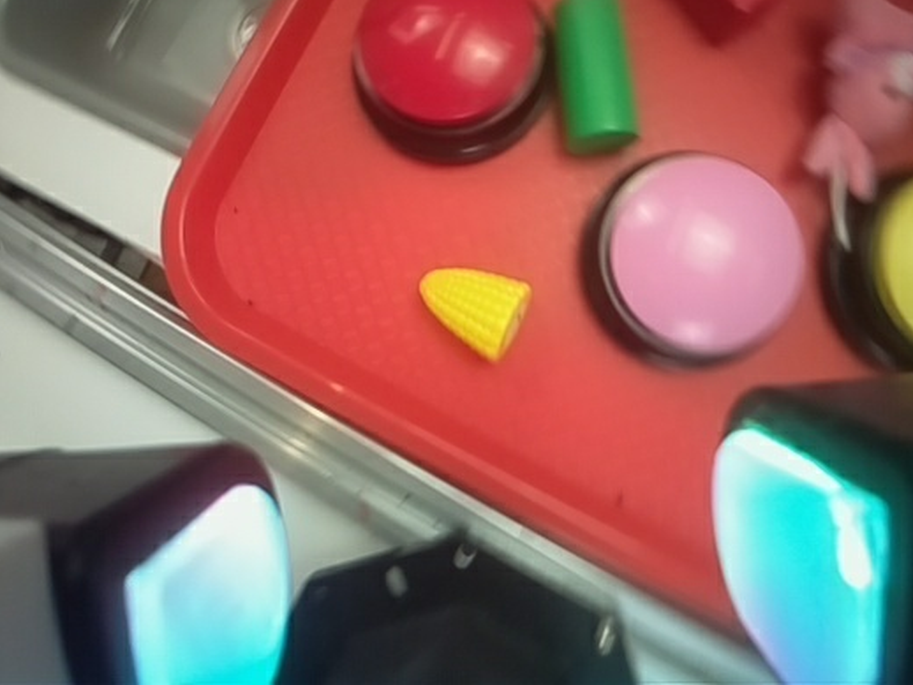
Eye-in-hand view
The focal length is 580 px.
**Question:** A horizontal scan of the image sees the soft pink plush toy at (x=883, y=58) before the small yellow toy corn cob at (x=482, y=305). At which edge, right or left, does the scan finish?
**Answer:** Left

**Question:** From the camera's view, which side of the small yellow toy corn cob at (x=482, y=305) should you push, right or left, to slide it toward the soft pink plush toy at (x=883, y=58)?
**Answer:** Left

